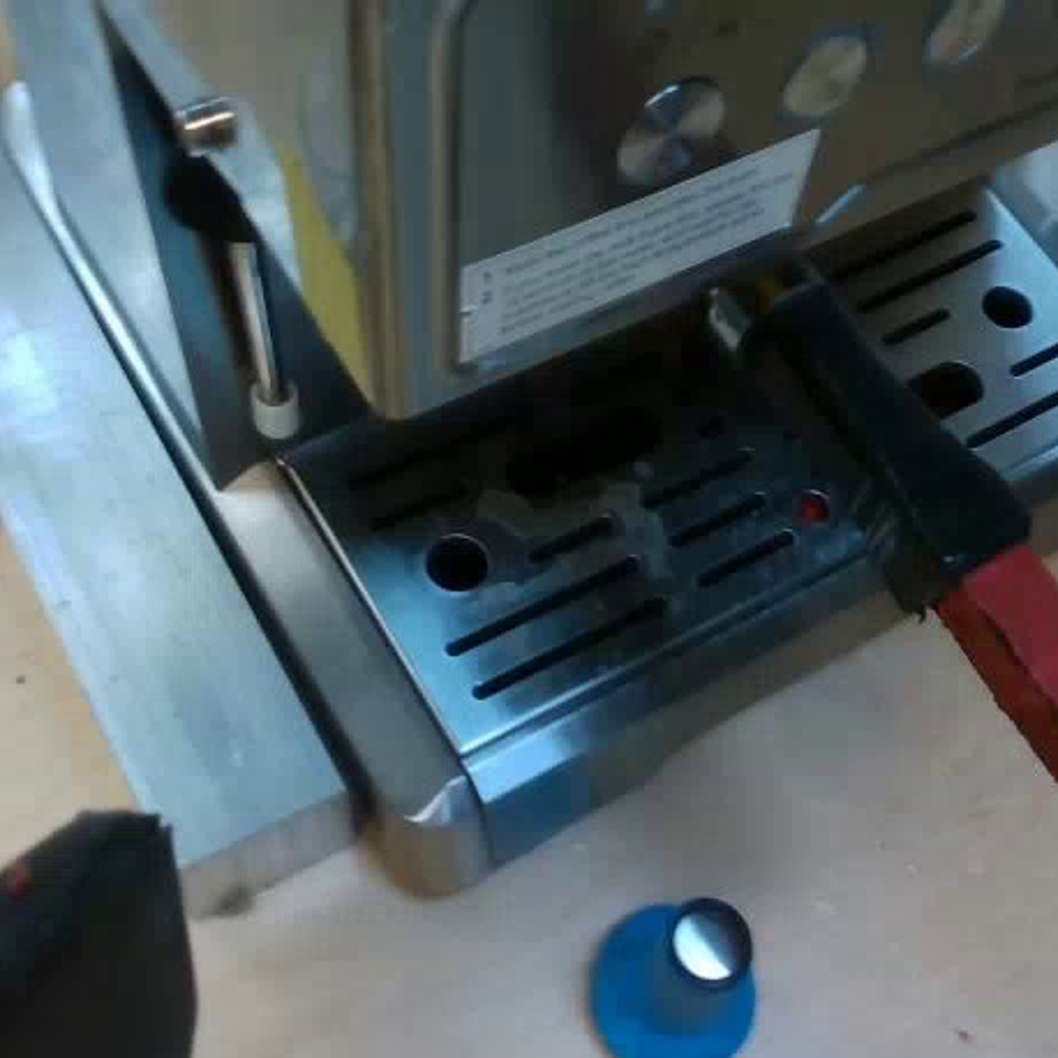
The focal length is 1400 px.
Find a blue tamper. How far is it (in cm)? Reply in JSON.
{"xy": [668, 980], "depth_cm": 37.2}
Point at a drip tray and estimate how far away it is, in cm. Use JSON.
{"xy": [562, 541], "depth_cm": 43.3}
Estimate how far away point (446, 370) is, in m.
0.238
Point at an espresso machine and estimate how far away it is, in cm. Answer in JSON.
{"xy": [689, 451], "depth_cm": 45.5}
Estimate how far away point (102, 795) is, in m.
0.435
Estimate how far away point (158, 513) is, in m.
0.424
